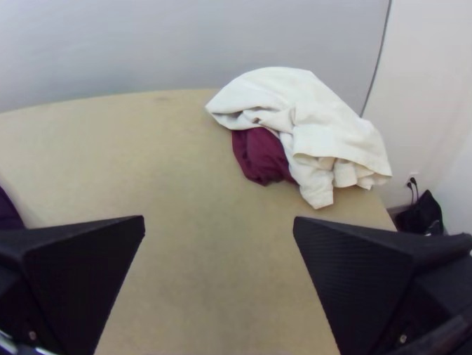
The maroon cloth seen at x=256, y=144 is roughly 59 mm across.
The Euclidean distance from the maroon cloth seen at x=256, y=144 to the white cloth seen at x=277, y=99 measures 71 mm.
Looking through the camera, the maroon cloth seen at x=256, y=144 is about 310 mm away.
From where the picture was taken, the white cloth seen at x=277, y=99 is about 317 mm away.
